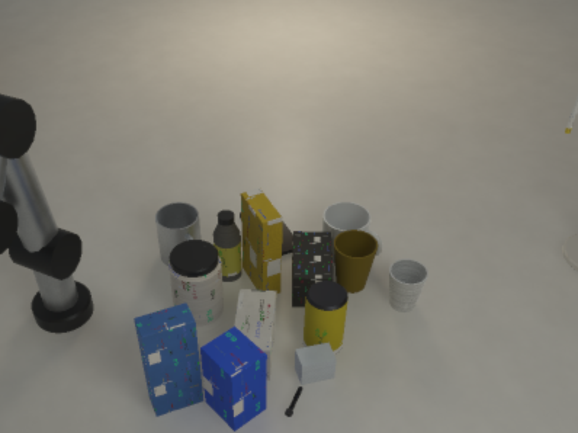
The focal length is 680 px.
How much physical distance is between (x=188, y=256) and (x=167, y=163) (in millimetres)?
494

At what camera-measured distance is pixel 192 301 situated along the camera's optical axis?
1.127m

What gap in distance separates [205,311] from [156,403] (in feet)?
0.652

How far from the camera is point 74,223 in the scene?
1.388 meters

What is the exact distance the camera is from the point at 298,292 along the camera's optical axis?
1.193 meters

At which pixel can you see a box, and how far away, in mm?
(170,358), 955 mm

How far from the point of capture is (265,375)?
0.987 metres

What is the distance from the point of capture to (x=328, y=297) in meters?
1.069

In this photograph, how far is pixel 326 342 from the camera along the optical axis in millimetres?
1099

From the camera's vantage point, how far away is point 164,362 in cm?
95.5

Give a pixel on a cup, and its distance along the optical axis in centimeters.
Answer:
[353, 268], 119.8 centimeters

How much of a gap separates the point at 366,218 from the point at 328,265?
6.24 inches

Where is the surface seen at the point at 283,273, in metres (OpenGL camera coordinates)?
(-0.010, -0.108, -1.284)

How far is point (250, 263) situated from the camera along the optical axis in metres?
1.240

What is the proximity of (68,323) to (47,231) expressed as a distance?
0.190m

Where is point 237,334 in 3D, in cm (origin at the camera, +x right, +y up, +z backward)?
(-7.5, -17.3, -98.6)

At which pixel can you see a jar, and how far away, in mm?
(198, 279), 1100 mm
